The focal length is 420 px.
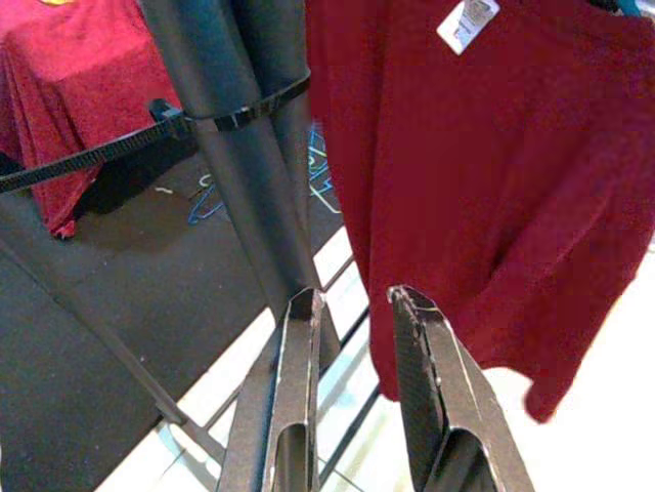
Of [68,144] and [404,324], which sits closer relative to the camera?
[404,324]

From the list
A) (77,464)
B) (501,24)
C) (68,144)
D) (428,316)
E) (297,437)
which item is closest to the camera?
(297,437)

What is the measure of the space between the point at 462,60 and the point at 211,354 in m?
0.837

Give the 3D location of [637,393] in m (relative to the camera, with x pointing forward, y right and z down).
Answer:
(0.865, 0.636, 0.307)

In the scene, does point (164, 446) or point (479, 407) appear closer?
point (479, 407)

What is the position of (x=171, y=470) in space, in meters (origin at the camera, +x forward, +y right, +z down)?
(0.786, -0.298, 0.426)

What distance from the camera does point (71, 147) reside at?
1.115m

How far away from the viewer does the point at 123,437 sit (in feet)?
2.746

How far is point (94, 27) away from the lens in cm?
113.0

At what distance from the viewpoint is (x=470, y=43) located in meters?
0.292

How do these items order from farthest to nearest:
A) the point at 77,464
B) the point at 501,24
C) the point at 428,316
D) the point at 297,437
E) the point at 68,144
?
the point at 68,144 → the point at 77,464 → the point at 501,24 → the point at 428,316 → the point at 297,437

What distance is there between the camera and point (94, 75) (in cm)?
108.1

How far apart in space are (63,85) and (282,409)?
1.237m

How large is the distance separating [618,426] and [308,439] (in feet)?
3.280

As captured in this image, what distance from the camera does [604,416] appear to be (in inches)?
32.88

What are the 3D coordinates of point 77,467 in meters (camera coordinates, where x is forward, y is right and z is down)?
(0.801, -0.483, 0.427)

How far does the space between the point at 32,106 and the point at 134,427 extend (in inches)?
32.44

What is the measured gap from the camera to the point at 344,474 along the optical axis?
30.65 inches

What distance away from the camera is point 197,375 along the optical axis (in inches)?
36.03

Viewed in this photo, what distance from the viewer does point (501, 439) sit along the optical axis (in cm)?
6.5

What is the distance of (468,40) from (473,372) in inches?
11.08

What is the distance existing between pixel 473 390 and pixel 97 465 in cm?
95.7

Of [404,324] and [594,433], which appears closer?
[404,324]
